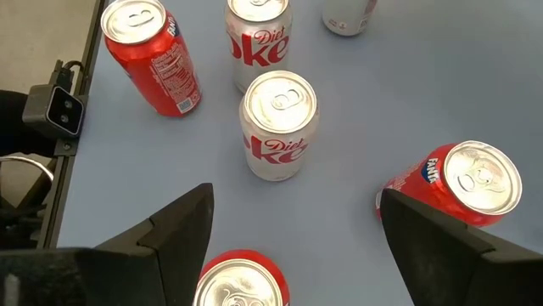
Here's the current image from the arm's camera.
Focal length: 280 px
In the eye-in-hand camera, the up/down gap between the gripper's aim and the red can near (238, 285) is 0.08 m down.
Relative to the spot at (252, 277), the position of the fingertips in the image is higher.
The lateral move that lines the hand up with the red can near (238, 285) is 0.03 m left.
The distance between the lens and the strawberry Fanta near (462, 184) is 0.19 m.
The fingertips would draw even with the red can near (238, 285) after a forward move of 0.03 m.
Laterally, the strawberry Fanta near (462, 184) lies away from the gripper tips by 0.12 m right.
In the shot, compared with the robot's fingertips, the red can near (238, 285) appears lower.
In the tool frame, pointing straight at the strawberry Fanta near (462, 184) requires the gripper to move down.
